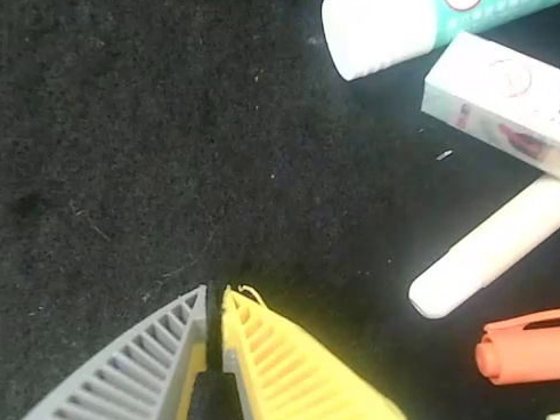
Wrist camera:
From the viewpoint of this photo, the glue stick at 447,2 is 14.5 cm away.
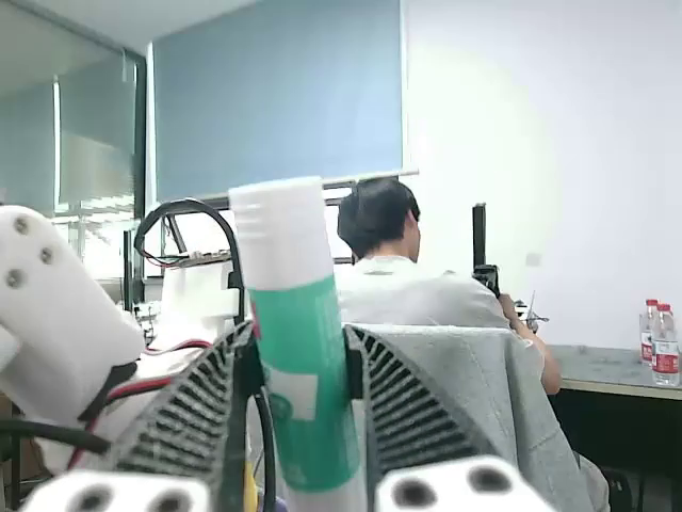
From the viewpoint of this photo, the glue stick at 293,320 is 11.5 cm away.
